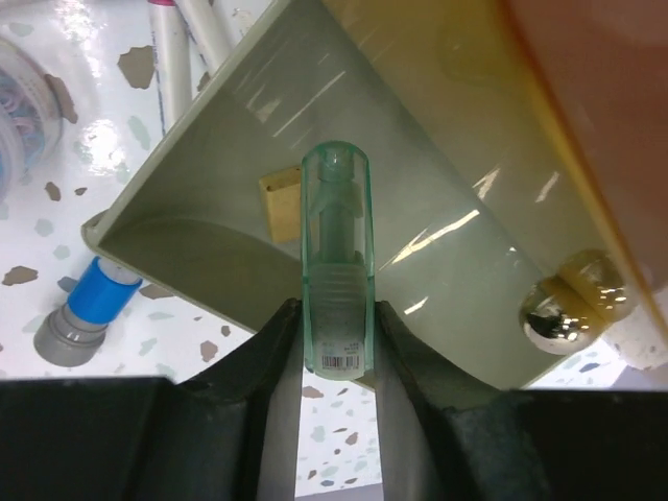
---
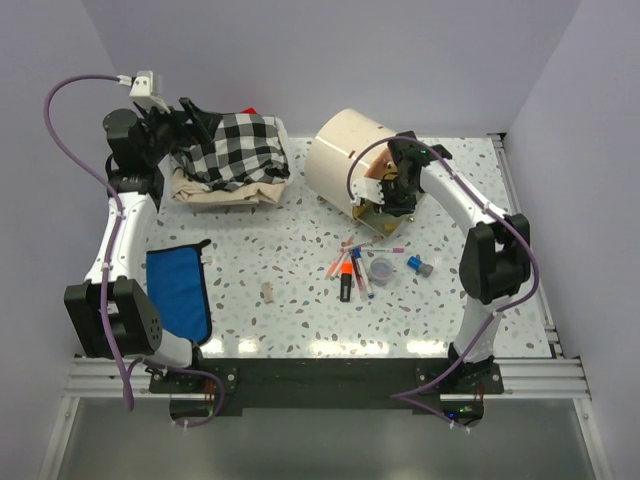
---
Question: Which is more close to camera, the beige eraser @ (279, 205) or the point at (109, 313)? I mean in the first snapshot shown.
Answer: the beige eraser @ (279, 205)

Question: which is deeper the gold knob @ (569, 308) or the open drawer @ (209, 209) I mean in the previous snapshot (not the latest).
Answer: the open drawer

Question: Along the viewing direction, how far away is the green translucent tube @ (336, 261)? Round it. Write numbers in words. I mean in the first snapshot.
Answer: thirteen centimetres

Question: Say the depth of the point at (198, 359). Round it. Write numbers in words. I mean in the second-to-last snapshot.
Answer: twenty-nine centimetres

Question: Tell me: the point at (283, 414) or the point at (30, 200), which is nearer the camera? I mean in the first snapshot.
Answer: the point at (283, 414)

